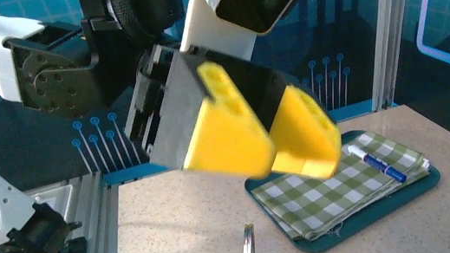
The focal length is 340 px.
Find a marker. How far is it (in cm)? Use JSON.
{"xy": [369, 159], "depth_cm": 64.4}
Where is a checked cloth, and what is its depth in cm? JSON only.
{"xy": [309, 208], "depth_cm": 58.1}
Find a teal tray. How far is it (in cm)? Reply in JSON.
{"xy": [396, 199], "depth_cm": 57.2}
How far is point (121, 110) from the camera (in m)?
0.72
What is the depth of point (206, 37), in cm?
19.6
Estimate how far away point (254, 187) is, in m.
0.64
